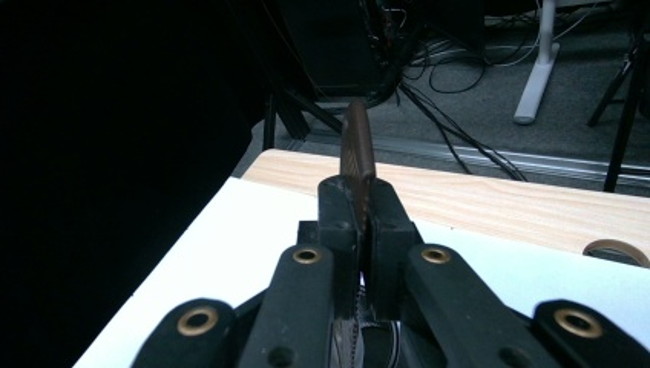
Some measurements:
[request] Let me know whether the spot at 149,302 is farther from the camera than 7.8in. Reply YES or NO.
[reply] YES
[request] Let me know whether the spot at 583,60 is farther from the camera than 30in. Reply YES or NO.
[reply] YES
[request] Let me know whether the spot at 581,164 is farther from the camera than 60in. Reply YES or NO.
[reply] NO
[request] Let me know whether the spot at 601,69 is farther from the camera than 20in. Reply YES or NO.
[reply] YES
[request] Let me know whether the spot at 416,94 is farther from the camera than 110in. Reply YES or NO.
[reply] NO
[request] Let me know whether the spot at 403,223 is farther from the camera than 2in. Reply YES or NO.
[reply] YES
